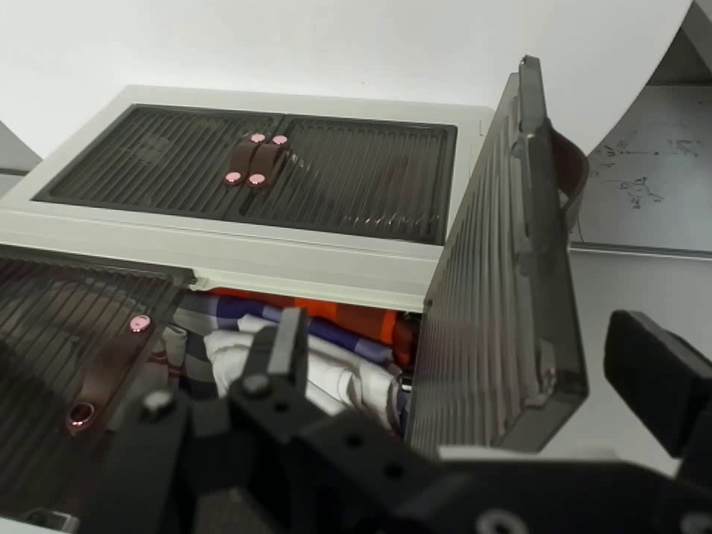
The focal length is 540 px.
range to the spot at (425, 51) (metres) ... 0.602
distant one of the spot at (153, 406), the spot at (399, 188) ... spot at (399, 188)
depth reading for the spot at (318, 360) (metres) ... 0.408
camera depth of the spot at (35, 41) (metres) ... 0.694
